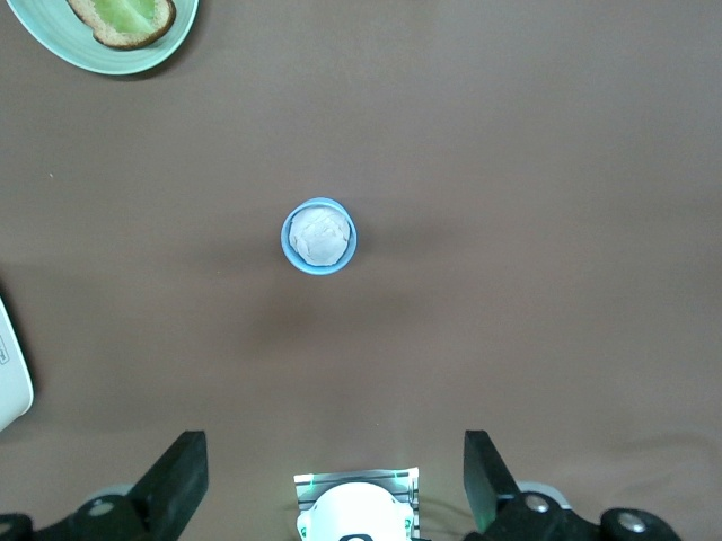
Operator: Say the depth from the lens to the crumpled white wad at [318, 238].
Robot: About 49.5 cm.
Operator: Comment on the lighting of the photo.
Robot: The lighting is fairly even, with soft shadows on the surface.
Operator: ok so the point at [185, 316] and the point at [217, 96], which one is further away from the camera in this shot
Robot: I think the point at [185, 316].
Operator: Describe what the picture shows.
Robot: A robot gripper is above a brown surface holding a small blue cup with a crumpled white wad in it, a light green plate with a bread slice topped with something green, and a partly visible white object at the left edge.
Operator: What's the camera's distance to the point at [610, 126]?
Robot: The camera is 53.9 cm from the point at [610, 126].
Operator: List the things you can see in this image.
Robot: blue cup with white wad, bread slice with green topping, plate, white object, gripper
